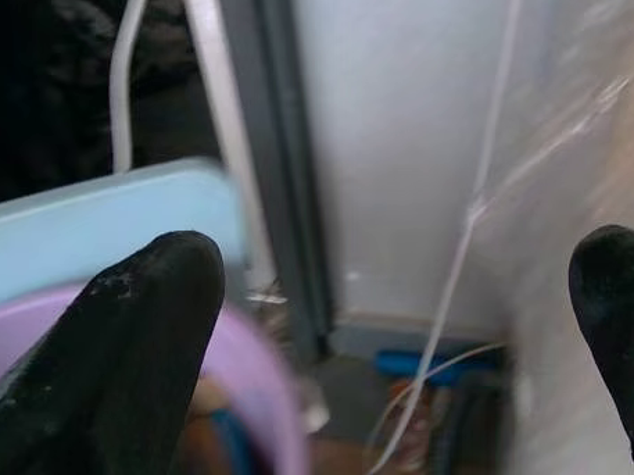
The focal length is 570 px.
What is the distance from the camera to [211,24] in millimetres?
832

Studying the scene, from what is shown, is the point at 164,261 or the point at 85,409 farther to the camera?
the point at 164,261

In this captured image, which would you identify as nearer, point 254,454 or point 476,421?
point 254,454

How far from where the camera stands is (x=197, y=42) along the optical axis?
0.864 metres

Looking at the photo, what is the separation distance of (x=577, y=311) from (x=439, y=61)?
26.82 inches

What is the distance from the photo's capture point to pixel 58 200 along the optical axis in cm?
44.0

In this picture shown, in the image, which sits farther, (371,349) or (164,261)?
(371,349)

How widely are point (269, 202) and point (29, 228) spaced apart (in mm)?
466

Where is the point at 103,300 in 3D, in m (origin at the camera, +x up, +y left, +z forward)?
(-0.008, 0.027, 0.075)

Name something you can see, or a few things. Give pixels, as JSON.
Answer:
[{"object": "white cable", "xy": [484, 161]}]

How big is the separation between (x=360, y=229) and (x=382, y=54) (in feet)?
0.957

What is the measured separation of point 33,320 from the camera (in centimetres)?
45.2

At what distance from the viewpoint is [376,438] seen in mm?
964

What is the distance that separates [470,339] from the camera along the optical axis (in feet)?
3.174

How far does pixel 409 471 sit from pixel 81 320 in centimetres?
94.5

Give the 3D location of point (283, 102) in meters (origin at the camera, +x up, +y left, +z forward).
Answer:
(0.188, 0.045, 0.792)

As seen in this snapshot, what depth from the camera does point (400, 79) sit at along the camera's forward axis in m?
0.759

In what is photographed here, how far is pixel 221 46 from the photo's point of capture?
33.04 inches
